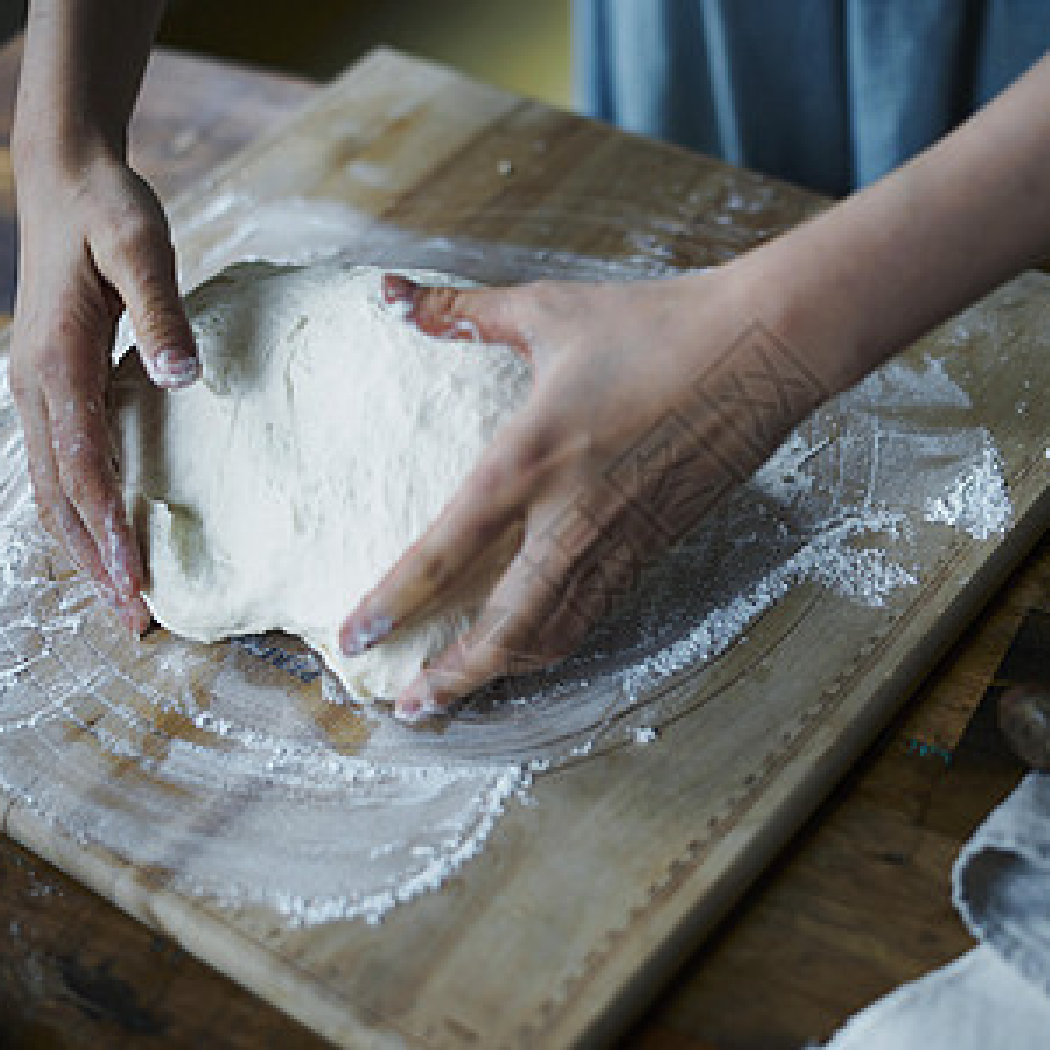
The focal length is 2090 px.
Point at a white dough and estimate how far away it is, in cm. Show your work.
Pixel: (306, 460)
Endpoints: (225, 635), (379, 271)
Apparent span = sqrt((379 - 225)^2 + (635 - 271)^2) = 395 px
Actual span: about 15.0 cm
Distance from the camera = focal length * actual span / apparent span = 2090 * 15.0 / 395 = 79.4 cm
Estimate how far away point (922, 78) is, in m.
0.989
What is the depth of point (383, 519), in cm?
77.3
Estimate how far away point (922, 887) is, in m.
0.722
